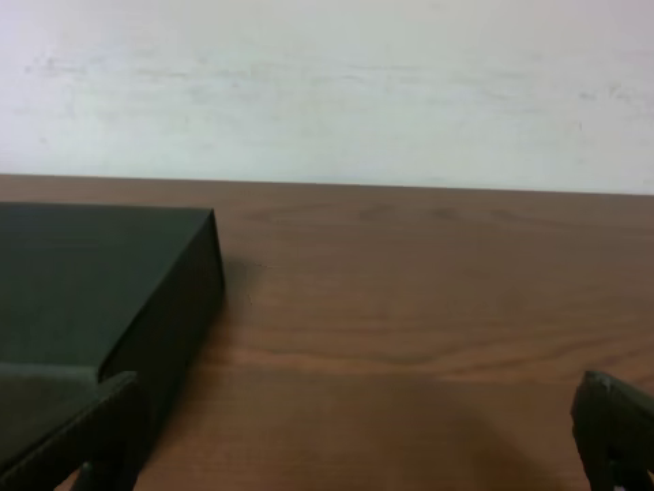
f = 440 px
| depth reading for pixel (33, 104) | 619mm |
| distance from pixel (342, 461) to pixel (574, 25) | 538mm |
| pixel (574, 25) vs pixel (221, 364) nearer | Pixel (221, 364) |
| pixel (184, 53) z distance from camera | 565mm |
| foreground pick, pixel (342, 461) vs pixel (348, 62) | Pixel (342, 461) |
